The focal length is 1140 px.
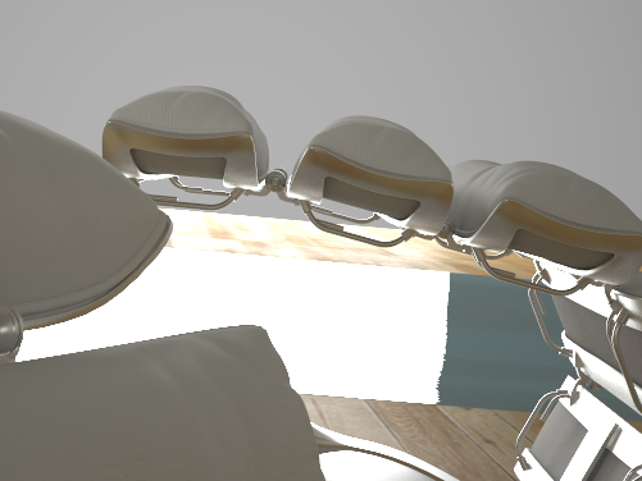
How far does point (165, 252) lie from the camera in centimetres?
404

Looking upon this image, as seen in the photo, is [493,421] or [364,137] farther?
[493,421]

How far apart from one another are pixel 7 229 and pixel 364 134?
19.8 inches

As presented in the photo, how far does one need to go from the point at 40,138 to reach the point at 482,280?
375cm

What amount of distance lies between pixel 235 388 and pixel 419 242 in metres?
5.57

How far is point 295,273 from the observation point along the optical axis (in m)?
3.78

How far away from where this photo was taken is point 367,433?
1.66 meters

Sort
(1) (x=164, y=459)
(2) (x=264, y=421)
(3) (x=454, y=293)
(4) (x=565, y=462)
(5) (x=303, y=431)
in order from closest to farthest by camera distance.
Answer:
(1) (x=164, y=459) < (2) (x=264, y=421) < (5) (x=303, y=431) < (4) (x=565, y=462) < (3) (x=454, y=293)

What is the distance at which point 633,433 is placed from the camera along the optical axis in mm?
1154

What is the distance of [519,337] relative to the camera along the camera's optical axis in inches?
111

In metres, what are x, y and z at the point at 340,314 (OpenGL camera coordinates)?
(0.05, -0.18, -2.89)

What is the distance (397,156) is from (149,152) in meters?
0.20

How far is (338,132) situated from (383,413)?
3.07 feet

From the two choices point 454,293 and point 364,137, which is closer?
point 364,137

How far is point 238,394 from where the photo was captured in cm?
45

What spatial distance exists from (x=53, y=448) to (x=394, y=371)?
72.4 inches

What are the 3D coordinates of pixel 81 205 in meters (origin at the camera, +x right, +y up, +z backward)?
(-0.11, 0.02, -0.51)

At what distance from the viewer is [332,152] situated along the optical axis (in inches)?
36.0

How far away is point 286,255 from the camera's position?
444cm

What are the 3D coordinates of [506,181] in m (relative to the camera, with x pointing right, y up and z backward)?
(0.16, 0.05, -0.97)

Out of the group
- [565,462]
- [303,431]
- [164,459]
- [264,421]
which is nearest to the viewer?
[164,459]

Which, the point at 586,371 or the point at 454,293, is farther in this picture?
the point at 454,293

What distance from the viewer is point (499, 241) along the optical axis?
0.96 m
